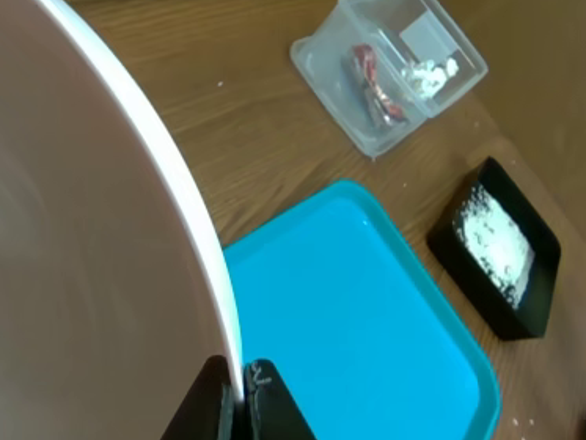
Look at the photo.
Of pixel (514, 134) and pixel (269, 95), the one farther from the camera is pixel (514, 134).
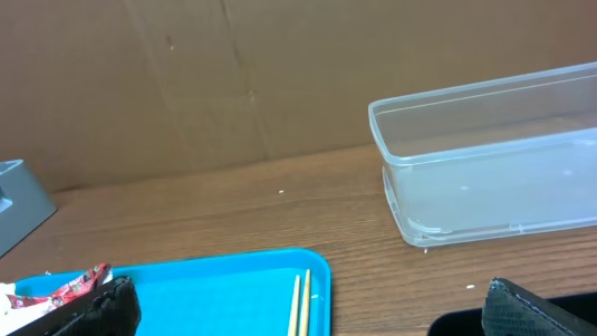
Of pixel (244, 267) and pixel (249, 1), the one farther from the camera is pixel (249, 1).
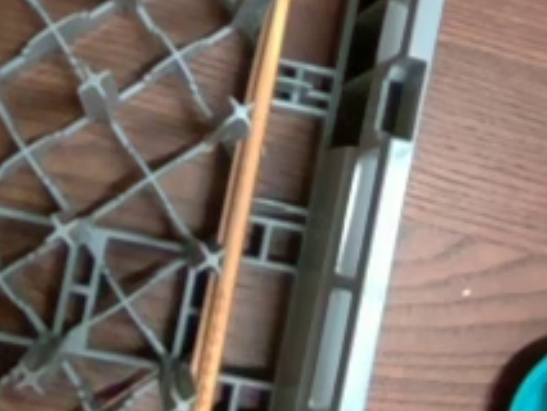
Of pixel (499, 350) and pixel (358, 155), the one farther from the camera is pixel (499, 350).
